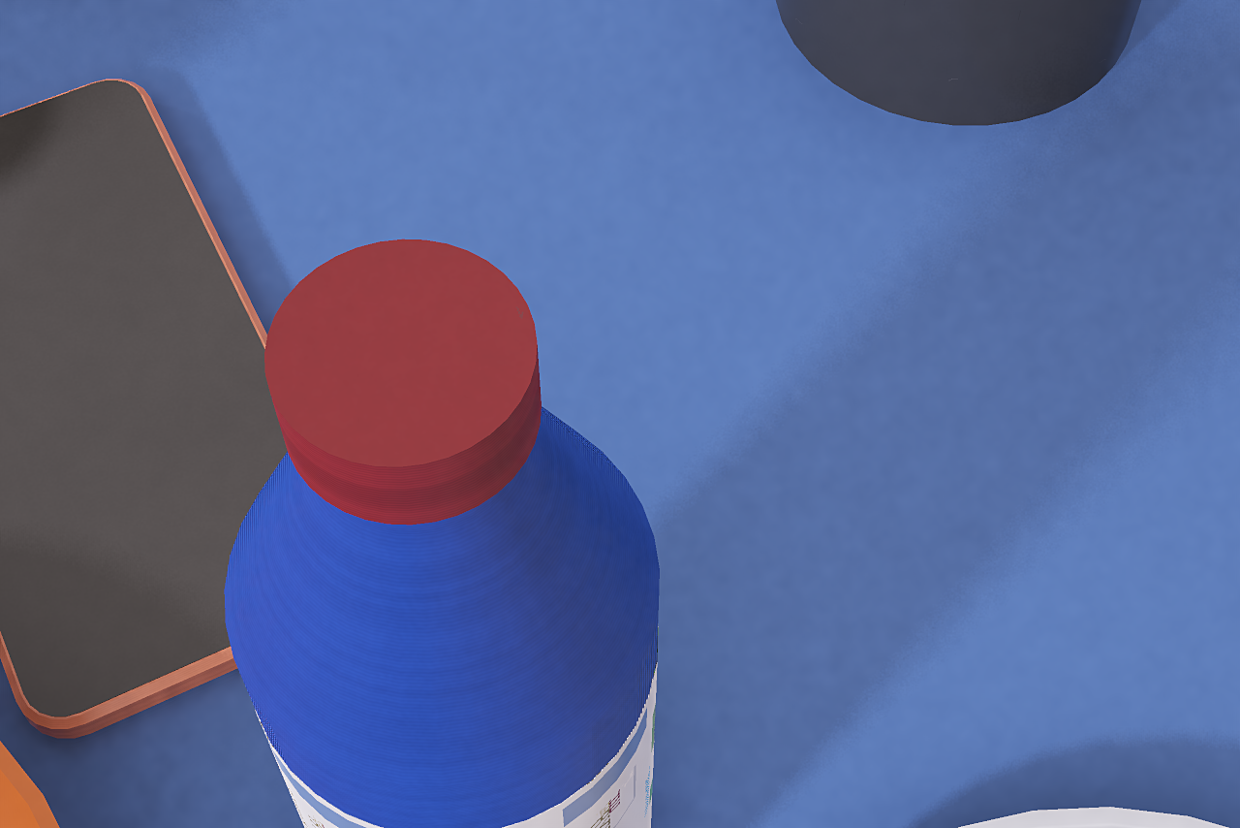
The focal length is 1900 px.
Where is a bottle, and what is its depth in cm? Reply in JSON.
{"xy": [441, 565], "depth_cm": 22.2}
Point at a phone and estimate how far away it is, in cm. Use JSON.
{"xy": [118, 414], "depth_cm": 41.4}
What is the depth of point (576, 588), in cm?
23.6
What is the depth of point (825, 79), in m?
0.475
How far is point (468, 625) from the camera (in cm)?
22.8
